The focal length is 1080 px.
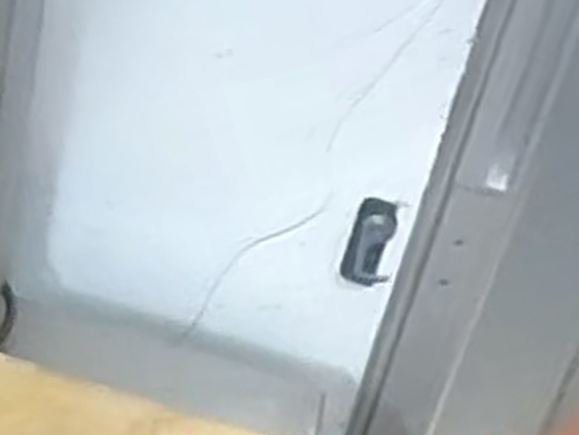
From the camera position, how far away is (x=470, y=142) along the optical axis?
66.9 centimetres

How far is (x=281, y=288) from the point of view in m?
0.76

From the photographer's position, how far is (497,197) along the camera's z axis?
2.246 feet

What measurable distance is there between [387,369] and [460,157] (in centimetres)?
16.8

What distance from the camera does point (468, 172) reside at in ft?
2.22

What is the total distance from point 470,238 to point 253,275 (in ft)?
0.49

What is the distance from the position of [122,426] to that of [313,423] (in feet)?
0.55

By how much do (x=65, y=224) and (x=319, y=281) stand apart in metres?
0.18

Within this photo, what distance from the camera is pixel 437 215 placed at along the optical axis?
698 mm

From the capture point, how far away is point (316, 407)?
0.73m

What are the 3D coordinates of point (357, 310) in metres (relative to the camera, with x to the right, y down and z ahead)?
(0.045, 0.062, 0.745)

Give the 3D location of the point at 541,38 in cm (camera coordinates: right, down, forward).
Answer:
(14.1, -10.1, 63.0)

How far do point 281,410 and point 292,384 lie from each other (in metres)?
0.02

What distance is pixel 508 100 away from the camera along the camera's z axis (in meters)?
0.65

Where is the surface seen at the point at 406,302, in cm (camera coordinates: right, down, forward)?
(7.6, 5.5, 73.5)

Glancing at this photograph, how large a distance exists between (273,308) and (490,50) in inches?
9.31

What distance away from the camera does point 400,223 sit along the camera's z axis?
0.70 meters

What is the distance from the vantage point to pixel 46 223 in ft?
2.43
